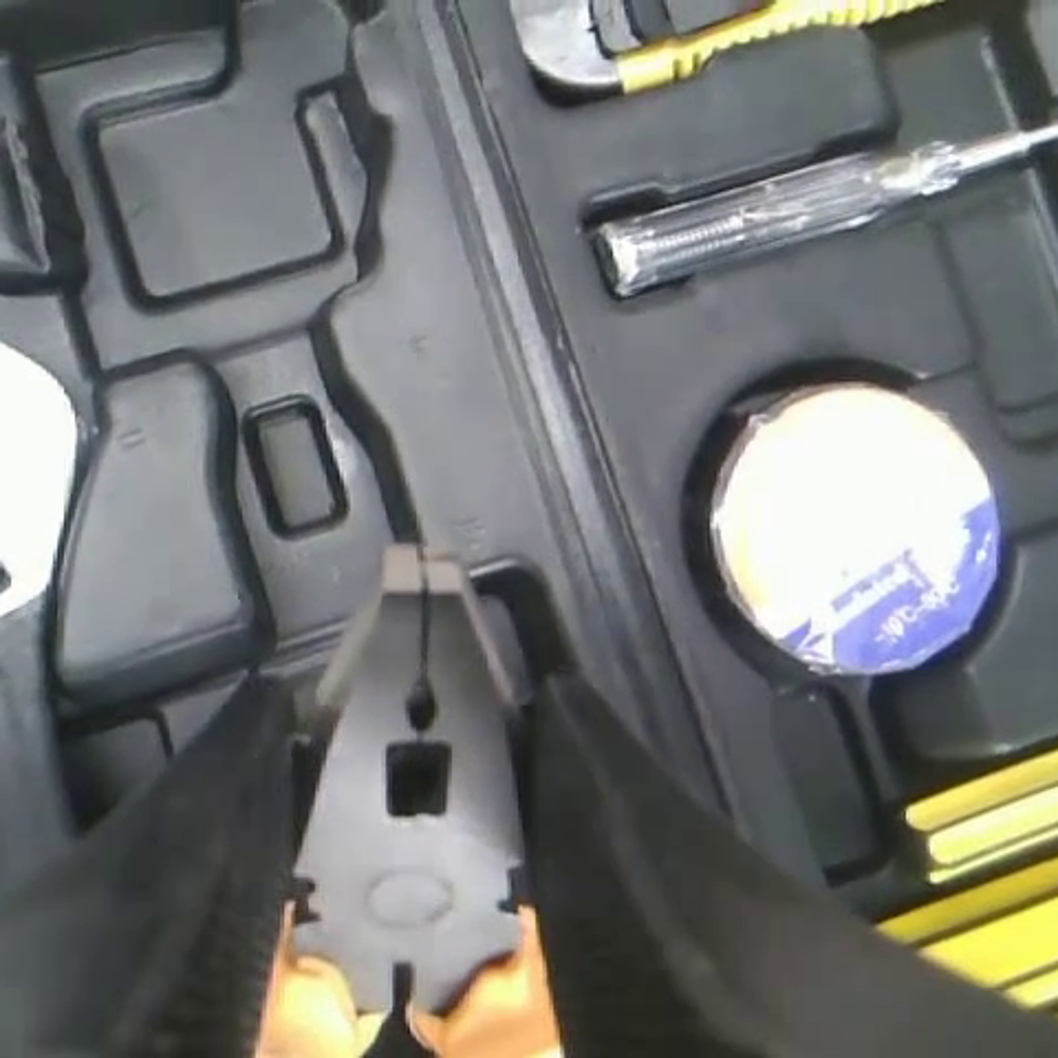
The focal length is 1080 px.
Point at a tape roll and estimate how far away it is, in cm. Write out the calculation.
Pixel: (856, 532)
Opposite edges: (837, 383), (873, 672)
Size in the image = sqrt((873 - 837)**2 + (672 - 383)**2) = 291 px
True size ~ 5.2 cm
Distance = focal length * true size / size in the image = 1080 * 5.2 / 291 = 19.3 cm
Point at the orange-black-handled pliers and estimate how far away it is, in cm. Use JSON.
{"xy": [415, 823], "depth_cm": 10.9}
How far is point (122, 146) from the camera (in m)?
0.215
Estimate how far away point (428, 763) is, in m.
0.108
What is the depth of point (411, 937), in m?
0.112
